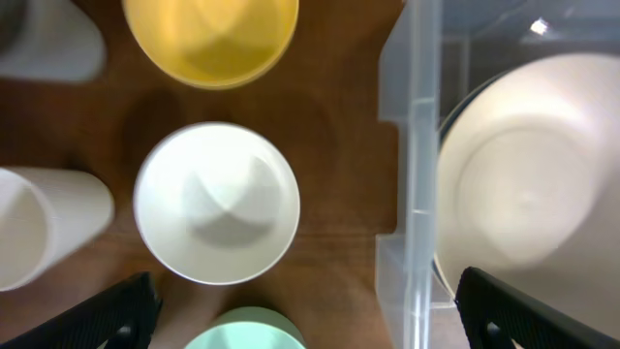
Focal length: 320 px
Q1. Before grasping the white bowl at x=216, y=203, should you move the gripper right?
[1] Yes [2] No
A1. 2

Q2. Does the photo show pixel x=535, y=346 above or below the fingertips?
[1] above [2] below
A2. 2

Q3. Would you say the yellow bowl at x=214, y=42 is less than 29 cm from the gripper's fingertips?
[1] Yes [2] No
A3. 1

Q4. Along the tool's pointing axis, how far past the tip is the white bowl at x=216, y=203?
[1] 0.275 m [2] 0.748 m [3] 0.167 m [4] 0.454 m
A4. 3

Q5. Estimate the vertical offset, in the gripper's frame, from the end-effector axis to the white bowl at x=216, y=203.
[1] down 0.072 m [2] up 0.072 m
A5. 1

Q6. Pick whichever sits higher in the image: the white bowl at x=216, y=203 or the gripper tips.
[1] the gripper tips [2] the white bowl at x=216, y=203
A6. 2

